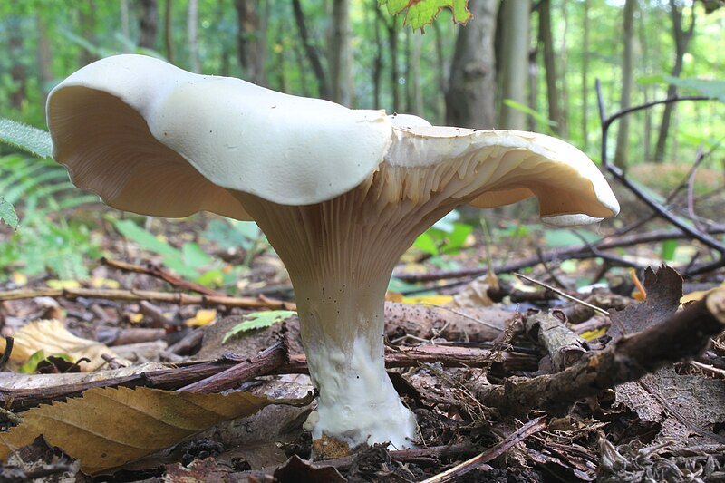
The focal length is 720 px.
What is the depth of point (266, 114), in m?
0.162
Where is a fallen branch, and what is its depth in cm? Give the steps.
Location: (161, 275)
Endpoints: (101, 258), (225, 295)
Apparent span = √((225 − 101)² + (295 − 258)²) = 129 px
True span ≈ 5.7 cm
Depth = focal length × true span / apparent span = 720 × 5.7 / 129 = 31.8 cm
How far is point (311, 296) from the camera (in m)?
0.202
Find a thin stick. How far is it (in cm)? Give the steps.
Location: (564, 294)
Endpoints: (515, 273), (608, 314)
Apparent span = √((608 − 515)² + (314 − 273)²) = 102 px
True span ≈ 3.4 cm
Depth = focal length × true span / apparent span = 720 × 3.4 / 102 = 24.0 cm
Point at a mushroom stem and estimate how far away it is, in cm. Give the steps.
Location: (345, 305)
Endpoints: (327, 202), (369, 443)
Apparent span = √((369 − 327)² + (443 − 202)²) = 245 px
True span ≈ 6.8 cm
Depth = focal length × true span / apparent span = 720 × 6.8 / 245 = 20.0 cm
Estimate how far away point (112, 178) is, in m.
0.217
